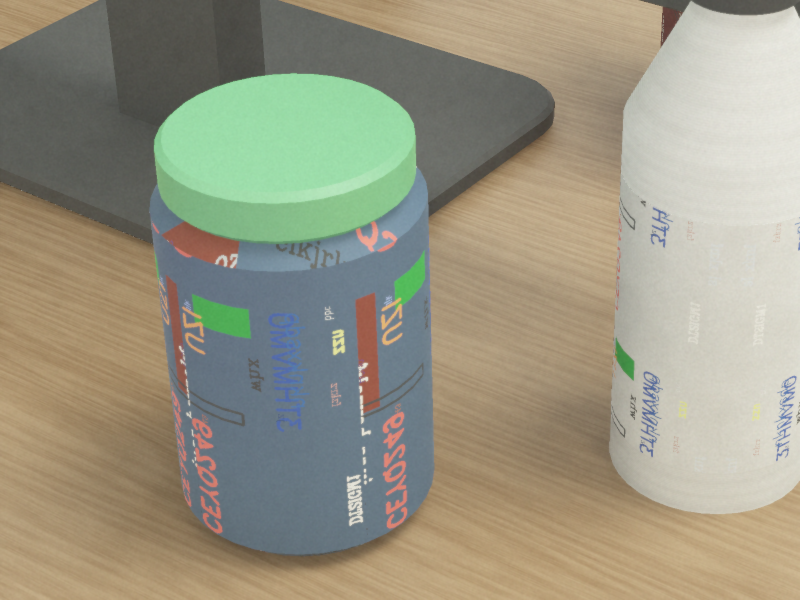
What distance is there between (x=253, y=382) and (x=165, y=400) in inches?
4.29

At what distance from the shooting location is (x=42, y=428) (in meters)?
0.59

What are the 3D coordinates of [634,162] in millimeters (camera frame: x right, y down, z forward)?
(62, -36, 500)

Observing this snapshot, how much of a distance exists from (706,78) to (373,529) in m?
0.15

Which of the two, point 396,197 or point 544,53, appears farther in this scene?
point 544,53

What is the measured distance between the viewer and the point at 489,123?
72.1 centimetres

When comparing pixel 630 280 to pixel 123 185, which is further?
pixel 123 185

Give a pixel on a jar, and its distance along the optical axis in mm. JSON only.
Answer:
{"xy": [296, 310], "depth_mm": 480}

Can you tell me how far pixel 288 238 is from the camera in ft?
1.55

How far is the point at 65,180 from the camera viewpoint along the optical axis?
694mm

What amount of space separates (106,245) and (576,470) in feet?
0.67

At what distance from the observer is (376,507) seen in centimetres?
52.4

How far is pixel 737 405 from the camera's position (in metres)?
0.52

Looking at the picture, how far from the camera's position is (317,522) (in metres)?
0.52

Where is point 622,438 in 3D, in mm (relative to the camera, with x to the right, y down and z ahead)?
(65, 40, 551)

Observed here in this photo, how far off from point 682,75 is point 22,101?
0.34m

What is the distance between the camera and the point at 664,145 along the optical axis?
48.8 cm
